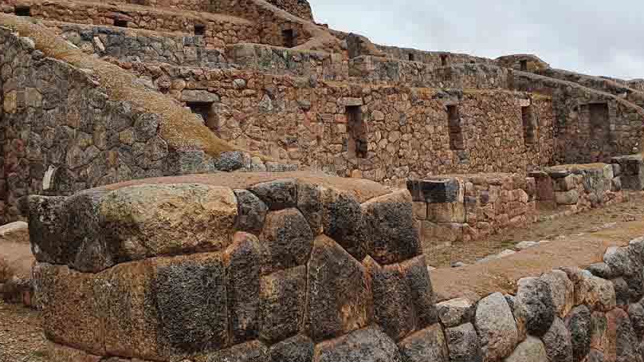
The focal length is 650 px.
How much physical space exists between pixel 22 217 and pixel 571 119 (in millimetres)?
14881

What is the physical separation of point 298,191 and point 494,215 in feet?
22.0

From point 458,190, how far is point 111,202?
6.55m

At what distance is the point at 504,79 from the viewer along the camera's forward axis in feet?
53.7

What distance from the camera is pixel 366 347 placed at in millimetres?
2646

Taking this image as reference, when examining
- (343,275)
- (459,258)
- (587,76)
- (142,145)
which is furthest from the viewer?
(587,76)

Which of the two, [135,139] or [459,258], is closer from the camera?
[135,139]

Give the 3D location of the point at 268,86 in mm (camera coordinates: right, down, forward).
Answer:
(-763, -1370, 9475)

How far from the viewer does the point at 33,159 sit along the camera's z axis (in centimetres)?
701

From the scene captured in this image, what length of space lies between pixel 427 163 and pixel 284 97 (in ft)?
12.5

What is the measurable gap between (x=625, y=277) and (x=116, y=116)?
176 inches

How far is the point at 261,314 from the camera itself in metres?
2.37

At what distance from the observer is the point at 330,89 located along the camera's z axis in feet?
34.0

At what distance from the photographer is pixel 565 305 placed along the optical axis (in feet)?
13.1

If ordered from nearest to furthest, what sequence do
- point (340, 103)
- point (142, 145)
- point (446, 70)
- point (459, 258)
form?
point (142, 145)
point (459, 258)
point (340, 103)
point (446, 70)

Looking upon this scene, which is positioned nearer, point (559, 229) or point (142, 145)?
point (142, 145)

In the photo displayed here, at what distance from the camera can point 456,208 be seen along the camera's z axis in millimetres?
8292

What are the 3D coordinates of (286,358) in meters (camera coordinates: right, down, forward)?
(-0.13, 0.65, 2.41)

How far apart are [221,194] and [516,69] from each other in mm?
21044

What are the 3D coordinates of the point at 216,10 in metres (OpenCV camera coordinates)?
(-2.78, -4.50, 17.33)

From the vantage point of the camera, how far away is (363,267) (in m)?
2.75

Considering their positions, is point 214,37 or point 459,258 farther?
point 214,37

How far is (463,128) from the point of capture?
1322 cm
